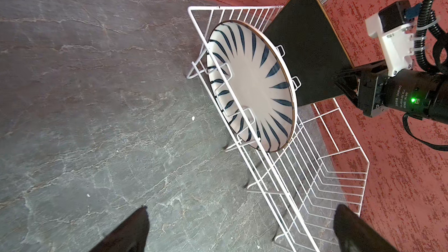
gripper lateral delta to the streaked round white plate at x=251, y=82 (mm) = right: 18
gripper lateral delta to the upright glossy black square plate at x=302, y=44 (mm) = right: 131
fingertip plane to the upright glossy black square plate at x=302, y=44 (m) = 0.34
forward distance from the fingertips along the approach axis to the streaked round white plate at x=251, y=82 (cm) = 21
